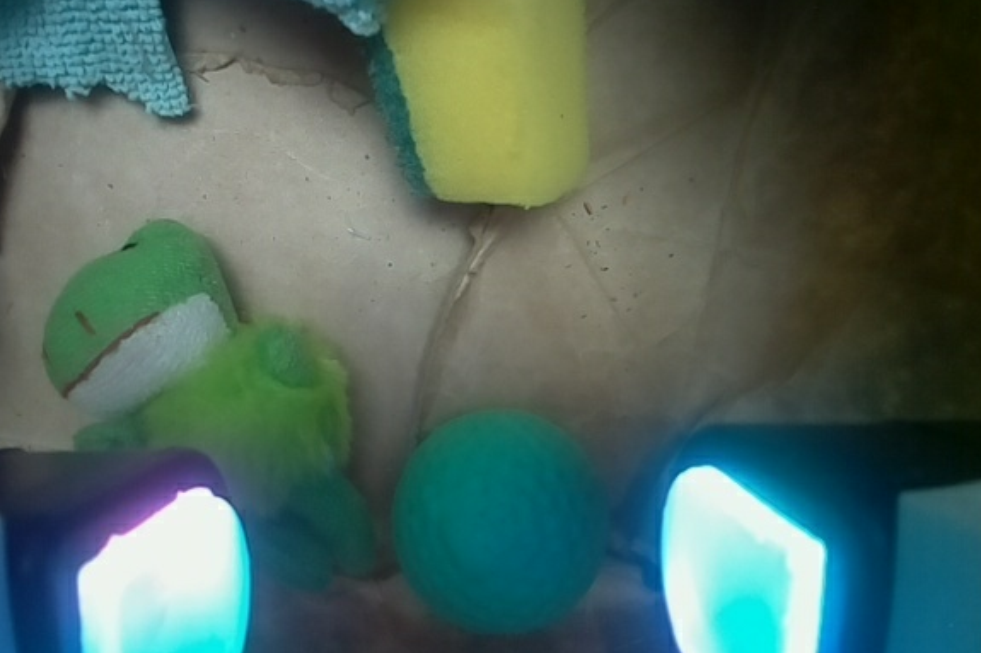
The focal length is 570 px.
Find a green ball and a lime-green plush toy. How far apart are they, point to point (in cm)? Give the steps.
Green ball: pixel (502, 520), depth ≈ 10.4 cm
Lime-green plush toy: pixel (152, 353), depth ≈ 10.2 cm
Gap across the image ≈ 7.1 cm
Depth gap = 10.4 − 10.2 = 0.2 cm
Total distance = √(gap across the image² + depth gap²) = √(7.1² + 0.2²) = 7.1 cm
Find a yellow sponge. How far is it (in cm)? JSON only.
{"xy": [478, 69], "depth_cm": 9.1}
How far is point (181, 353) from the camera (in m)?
0.105
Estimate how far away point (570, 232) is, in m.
0.133
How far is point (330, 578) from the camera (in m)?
0.122
